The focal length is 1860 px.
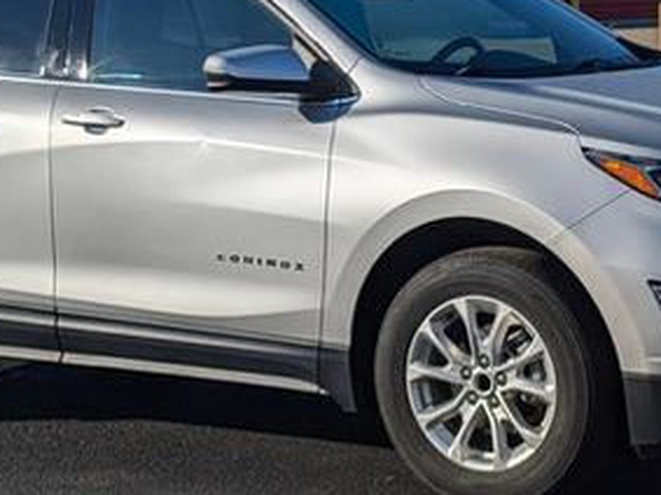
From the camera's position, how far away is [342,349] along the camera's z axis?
18.5ft

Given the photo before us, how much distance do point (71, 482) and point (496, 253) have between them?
1.55 metres

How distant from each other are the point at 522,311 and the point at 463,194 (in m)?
0.37

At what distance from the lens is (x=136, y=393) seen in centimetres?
711

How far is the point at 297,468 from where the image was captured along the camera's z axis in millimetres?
6041

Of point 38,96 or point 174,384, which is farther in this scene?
point 174,384

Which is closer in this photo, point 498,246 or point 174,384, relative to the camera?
point 498,246

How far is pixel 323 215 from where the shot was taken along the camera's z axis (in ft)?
18.4

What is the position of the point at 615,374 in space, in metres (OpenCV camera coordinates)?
(0.80, 0.35, 5.29)

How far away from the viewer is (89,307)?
19.8 feet

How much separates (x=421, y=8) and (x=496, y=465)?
1599 millimetres

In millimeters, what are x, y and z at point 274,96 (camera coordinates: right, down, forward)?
(-174, -467, 5764)

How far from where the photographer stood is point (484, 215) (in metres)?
5.38

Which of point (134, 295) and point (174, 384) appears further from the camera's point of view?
point (174, 384)

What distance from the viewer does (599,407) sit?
17.3ft

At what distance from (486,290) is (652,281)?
49 centimetres

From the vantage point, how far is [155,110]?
234 inches

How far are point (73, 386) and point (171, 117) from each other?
1712 mm

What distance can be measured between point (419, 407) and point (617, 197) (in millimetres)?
884

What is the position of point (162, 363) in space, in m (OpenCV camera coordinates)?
(-0.54, 0.37, 5.97)

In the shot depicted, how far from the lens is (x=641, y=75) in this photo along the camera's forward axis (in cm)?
598
